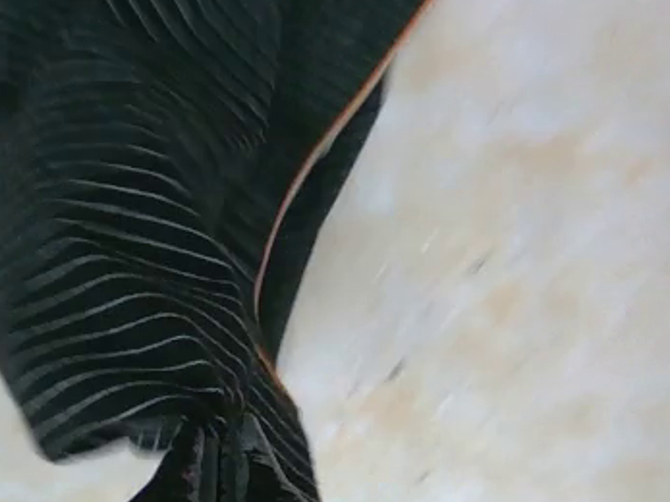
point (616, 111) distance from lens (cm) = 29.0
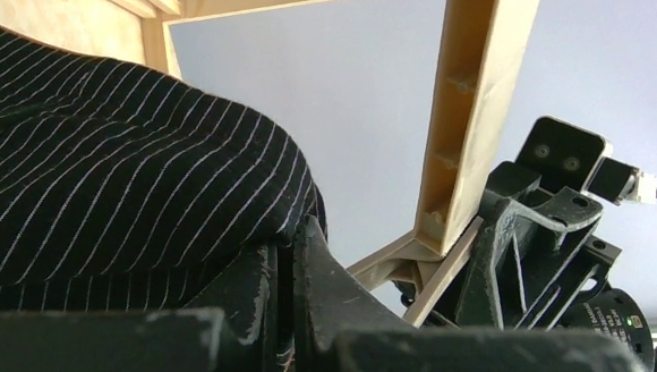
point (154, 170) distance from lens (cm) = 12.4
